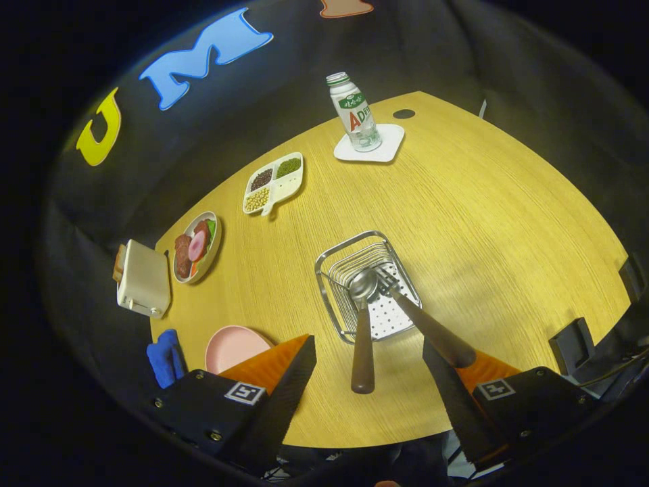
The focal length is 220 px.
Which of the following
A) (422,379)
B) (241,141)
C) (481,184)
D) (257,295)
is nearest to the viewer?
(422,379)

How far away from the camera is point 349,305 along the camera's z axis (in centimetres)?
25.5

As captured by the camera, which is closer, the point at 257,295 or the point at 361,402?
the point at 361,402

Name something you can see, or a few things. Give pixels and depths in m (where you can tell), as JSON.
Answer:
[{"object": "spoon", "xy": [362, 325]}, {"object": "divided dish", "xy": [274, 182], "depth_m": 0.472}, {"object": "coaster", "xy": [391, 142], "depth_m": 0.380}, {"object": "pink plate", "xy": [235, 348], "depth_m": 0.306}, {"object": "wire cutlery holder", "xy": [393, 312]}, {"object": "labelled bottle", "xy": [354, 111], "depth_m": 0.315}]

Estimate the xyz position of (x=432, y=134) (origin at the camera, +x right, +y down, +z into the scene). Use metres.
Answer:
(0.204, -0.259, 0.361)

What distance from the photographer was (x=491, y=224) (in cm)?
23.3

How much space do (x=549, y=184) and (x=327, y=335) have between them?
0.441 m

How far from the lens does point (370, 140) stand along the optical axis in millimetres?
368

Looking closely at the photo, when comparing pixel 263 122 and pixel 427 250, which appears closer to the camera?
pixel 427 250

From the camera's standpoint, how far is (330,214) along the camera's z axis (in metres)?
0.367

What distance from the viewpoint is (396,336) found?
22.6cm

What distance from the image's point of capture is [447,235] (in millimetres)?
258

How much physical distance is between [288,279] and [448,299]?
231mm

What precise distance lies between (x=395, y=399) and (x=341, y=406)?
70mm

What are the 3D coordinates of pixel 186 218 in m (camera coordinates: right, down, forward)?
(-0.490, -0.101, 0.662)

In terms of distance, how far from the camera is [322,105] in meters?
0.508

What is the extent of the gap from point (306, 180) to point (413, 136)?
0.803 feet

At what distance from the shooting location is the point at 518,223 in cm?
21.4
